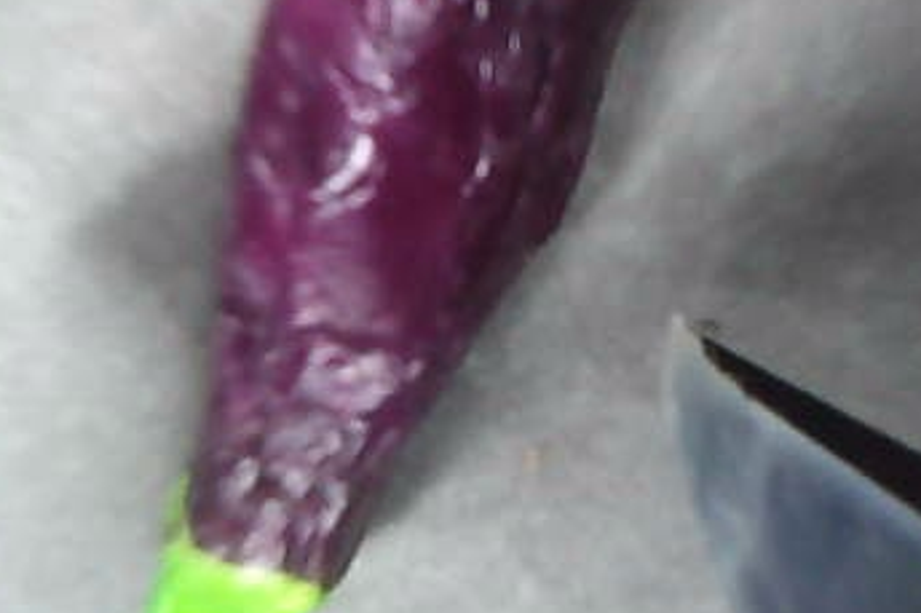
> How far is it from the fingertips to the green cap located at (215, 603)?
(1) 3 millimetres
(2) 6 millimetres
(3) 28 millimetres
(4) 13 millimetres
3
